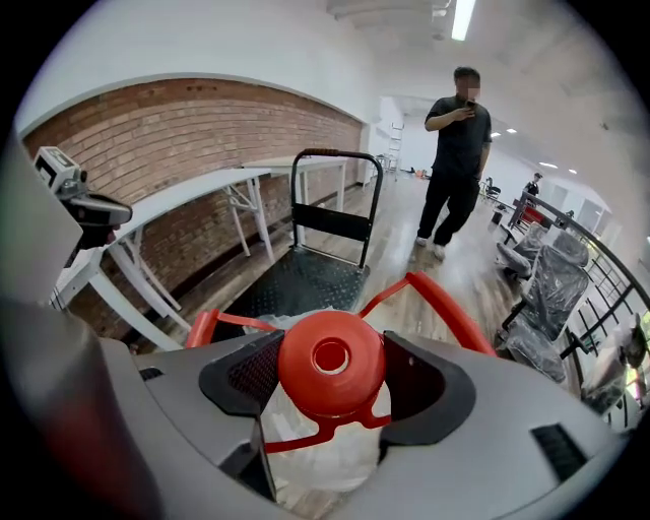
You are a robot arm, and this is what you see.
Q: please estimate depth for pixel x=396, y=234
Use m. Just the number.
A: 1.733
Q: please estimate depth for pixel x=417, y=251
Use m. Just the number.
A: 1.471
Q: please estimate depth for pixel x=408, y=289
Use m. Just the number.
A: 1.075
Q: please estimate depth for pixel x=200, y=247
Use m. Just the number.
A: 0.992
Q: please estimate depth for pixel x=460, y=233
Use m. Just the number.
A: 1.909
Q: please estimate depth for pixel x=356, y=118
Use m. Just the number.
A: 2.100
